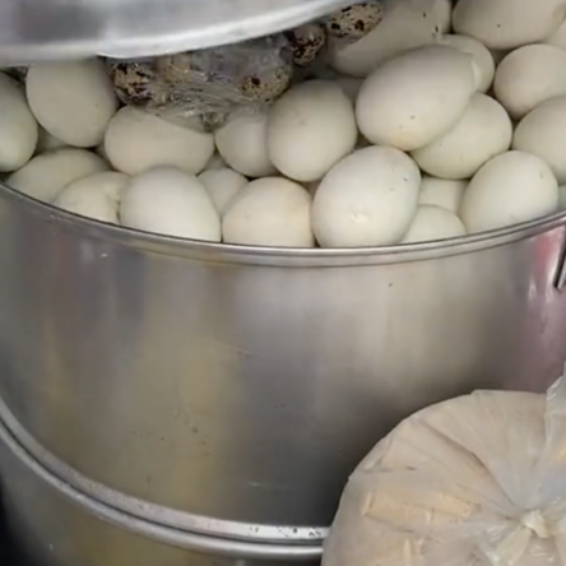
sensor-to-brown speckled egg at pixel column 355, row 21 distance	0.83 m
